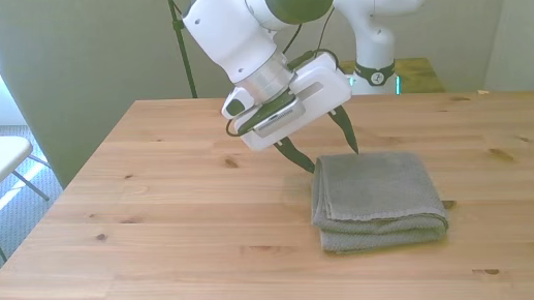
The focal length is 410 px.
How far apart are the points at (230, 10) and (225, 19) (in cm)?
1.4
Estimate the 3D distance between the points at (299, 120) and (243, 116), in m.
0.088
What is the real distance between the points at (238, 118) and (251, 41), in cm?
13.4
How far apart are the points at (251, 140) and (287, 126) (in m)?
0.069
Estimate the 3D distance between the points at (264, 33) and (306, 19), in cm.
8.6
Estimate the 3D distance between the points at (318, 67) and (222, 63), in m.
0.139
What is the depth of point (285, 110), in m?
0.640
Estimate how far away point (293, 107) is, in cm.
63.6
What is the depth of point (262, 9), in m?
0.568
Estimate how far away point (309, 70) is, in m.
0.599
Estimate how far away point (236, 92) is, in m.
0.612
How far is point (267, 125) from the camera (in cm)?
66.0
